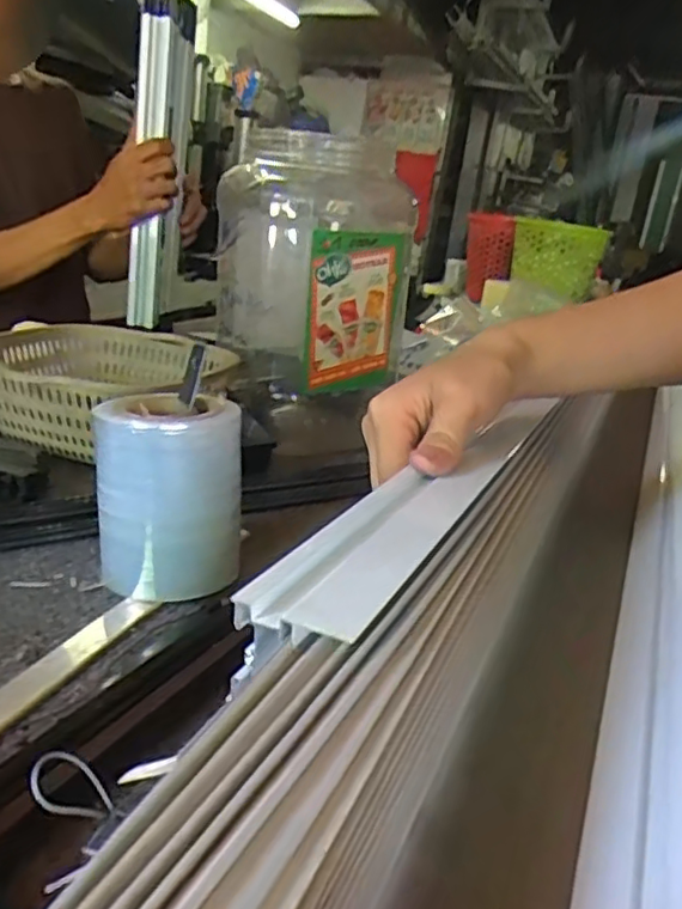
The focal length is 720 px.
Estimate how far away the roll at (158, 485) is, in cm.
40.7
